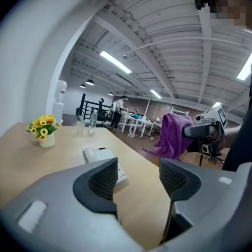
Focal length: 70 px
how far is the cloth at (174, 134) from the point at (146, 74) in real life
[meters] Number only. 3.83
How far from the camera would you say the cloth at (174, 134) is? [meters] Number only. 0.15
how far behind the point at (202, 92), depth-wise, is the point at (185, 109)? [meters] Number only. 1.62
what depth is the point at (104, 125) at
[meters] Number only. 3.52
